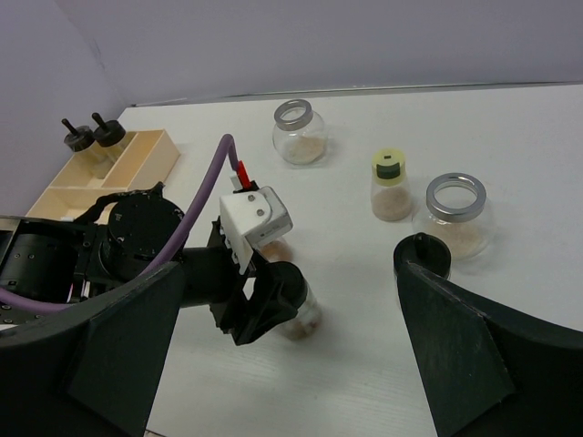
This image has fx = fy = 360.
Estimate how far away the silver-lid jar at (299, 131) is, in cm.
65.4
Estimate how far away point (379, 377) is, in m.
0.431
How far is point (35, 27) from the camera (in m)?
0.815
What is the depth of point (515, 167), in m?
0.561
